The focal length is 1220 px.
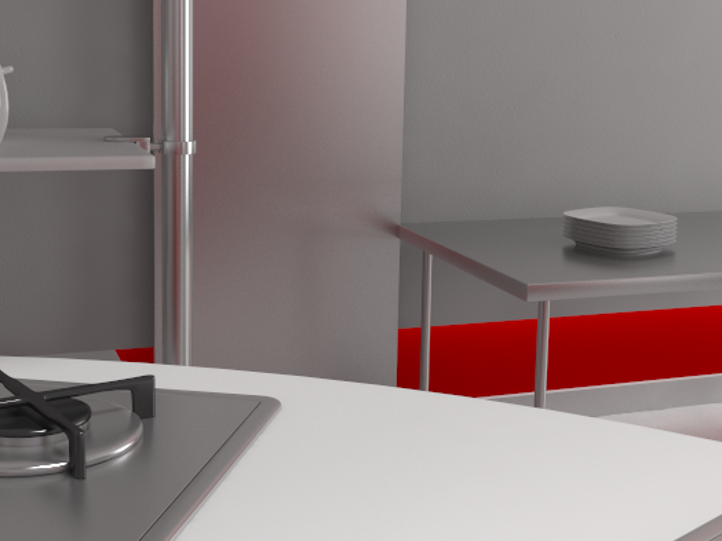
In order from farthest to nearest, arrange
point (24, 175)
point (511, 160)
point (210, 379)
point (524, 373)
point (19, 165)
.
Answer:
1. point (524, 373)
2. point (511, 160)
3. point (24, 175)
4. point (19, 165)
5. point (210, 379)

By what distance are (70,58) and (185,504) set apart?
212cm

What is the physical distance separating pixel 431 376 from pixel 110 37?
1.37 m

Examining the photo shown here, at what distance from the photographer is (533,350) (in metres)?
3.63

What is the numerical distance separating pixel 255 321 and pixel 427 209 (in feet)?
1.73

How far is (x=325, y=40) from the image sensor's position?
112 inches

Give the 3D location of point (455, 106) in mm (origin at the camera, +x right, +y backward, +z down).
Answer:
(238, -3059, -414)

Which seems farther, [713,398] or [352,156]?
[713,398]

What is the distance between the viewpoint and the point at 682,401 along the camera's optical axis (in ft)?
12.5

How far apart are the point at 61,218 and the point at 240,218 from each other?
0.40 metres

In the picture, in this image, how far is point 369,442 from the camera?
91 centimetres

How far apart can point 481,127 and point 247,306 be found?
752 mm

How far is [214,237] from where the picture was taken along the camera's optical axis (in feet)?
9.35

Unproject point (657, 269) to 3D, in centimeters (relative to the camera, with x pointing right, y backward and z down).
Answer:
(62, -253, 0)

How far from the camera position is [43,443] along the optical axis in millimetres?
857

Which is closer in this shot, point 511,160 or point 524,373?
point 511,160

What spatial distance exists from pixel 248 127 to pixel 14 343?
2.36ft

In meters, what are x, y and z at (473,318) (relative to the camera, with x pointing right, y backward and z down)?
(0.29, -3.20, 0.13)

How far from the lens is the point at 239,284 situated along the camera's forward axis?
289 cm

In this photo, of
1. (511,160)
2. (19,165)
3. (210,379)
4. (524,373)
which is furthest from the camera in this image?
(524,373)

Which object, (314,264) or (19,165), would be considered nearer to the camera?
(19,165)

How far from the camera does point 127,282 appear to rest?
2.88 meters

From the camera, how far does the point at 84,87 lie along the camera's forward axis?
108 inches
